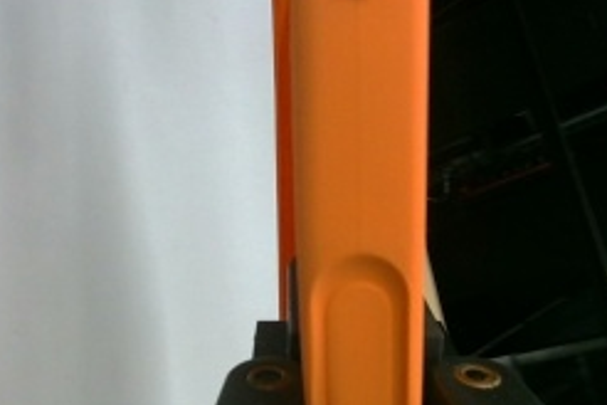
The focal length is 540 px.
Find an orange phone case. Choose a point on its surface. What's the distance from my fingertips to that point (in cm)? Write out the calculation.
Where the fingertips would meet: at (339, 302), depth ≈ 11.2 cm
Orange phone case: at (359, 3), depth ≈ 5.1 cm
Forward = object depth - fingertip depth = 5.1 - 11.2 = -6.1 cm
Right of the fingertips ≈ -0.3 cm
Down from the fingertips ≈ -3.3 cm
Total distance = √(forward² + right² + down²) = √((-6.1)² + (-0.3)² + (-3.3)²) = 6.9 cm
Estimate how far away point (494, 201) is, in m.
1.90
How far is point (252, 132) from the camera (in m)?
0.32
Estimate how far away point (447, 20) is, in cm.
143.3
